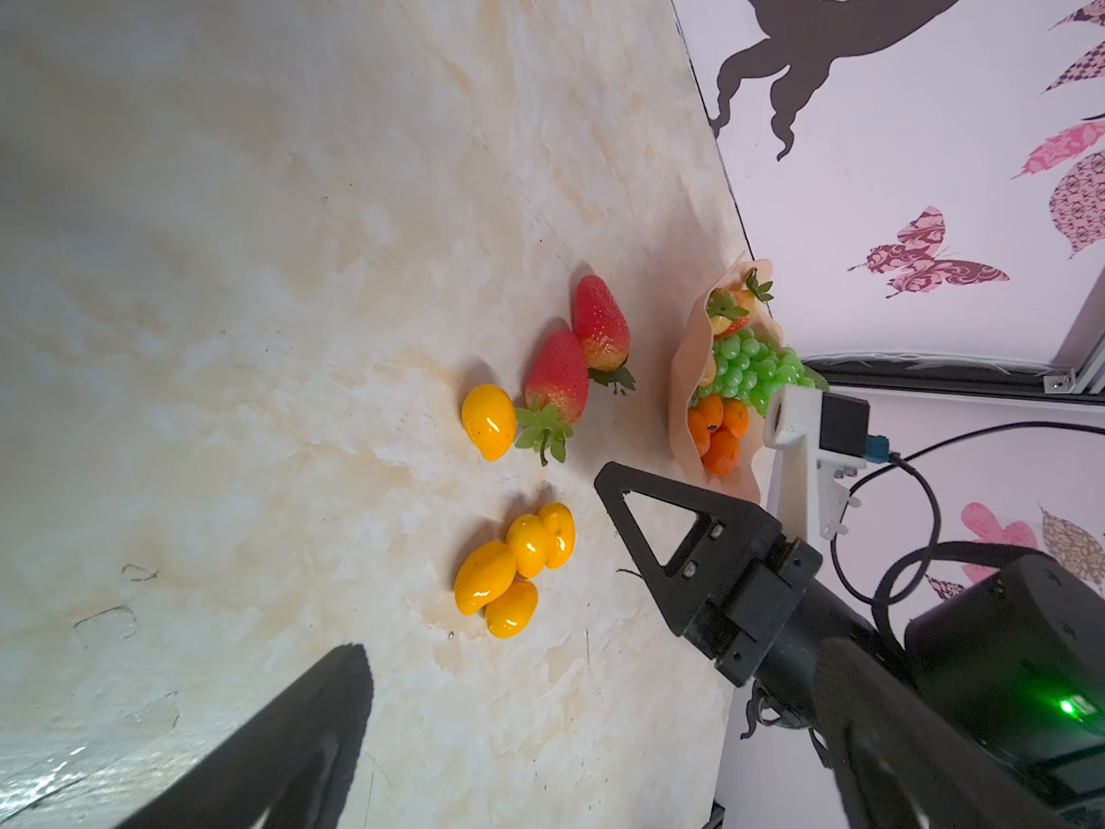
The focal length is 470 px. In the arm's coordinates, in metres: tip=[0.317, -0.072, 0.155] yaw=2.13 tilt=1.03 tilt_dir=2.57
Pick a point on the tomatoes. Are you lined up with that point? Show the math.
Tomatoes: pixel (485, 580)
Going straight down, the gripper lands at: (265, 533)
Error right in the image ≈ 0.092 m
Error up in the image ≈ -0.048 m
Image right, in the arm's axes = (cos(yaw), sin(yaw)) = (cos(2.13), sin(2.13)) = (-0.531, 0.848)
Image up, in the arm's axes = (-sin(yaw), cos(yaw)) = (-0.848, -0.531)
Move = error right * image right + error up * image up = 0.092 * (-0.531, 0.848) + (-0.048) * (-0.848, -0.531) = (-0.008, 0.104) m
Goal = tip + move = (0.317, -0.072) + (-0.008, 0.104) = (0.309, 0.032) m
Distance to move = sqrt((-0.008)^2 + 0.104^2) = 0.104 m
Lined up (within 0.02 m)? 0.104 >= 0.02, so no
